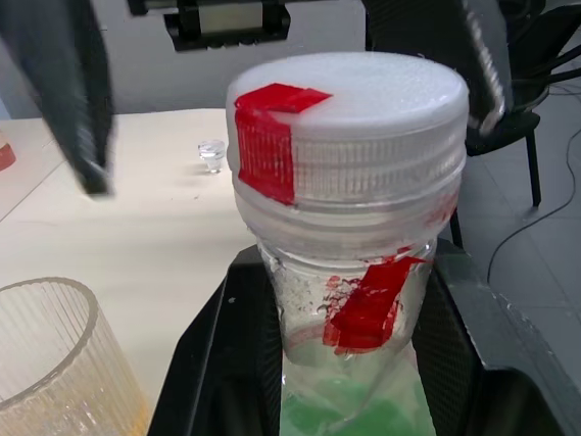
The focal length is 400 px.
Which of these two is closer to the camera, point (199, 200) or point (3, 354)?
point (3, 354)

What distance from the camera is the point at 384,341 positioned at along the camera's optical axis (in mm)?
72

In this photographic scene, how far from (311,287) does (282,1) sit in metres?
0.091

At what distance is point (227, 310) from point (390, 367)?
0.037 meters

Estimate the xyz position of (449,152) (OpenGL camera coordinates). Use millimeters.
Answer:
(22, 9, -55)

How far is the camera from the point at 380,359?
2.98 inches

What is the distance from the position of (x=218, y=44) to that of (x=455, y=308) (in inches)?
4.26

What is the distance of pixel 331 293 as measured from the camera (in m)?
0.064

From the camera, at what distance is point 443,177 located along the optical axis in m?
0.056

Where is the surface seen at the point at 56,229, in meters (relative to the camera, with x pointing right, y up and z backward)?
(-0.220, -0.010, -0.383)

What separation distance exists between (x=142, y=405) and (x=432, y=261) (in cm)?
20.5

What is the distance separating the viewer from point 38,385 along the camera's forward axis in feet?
0.482

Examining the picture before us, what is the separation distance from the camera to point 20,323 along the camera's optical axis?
18.8cm

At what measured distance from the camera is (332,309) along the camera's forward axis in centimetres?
6.6

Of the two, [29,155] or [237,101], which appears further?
[29,155]

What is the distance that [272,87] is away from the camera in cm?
6.1

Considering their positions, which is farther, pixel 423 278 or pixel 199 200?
pixel 199 200

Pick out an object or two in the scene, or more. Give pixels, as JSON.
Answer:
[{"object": "white cap", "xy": [345, 123]}]
